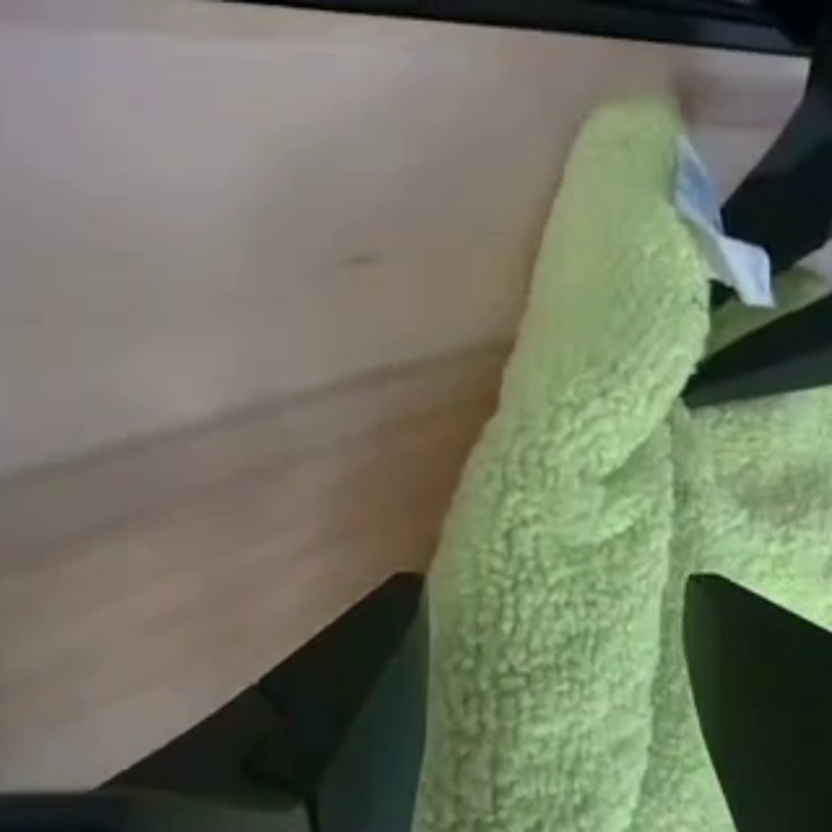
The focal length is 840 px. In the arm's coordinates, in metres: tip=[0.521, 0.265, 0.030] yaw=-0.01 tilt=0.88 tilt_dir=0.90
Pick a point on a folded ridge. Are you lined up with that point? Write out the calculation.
Folded ridge: pixel (578, 521)
Spot straight below the gripper: (477, 627)
Offset right in the picture: about 0.016 m
Offset up in the picture: about 0.017 m
Picture right, in the arm's axes = (cos(yaw), sin(yaw)) = (cos(-0.01), sin(-0.01)) = (1.000, -0.010)
Picture up, in the arm's axes = (-sin(yaw), cos(yaw)) = (0.010, 1.000)
Move = offset right * picture right + offset up * picture up = 0.016 * (1.000, -0.010) + 0.017 * (0.010, 1.000) = (0.016, 0.017) m
Target = tip + move = (0.521, 0.265) + (0.016, 0.017) = (0.537, 0.282) m
Distance to move = sqrt(0.016^2 + 0.017^2) = 0.023 m
Lined up (within 0.02 m)? 0.023 >= 0.02, so no
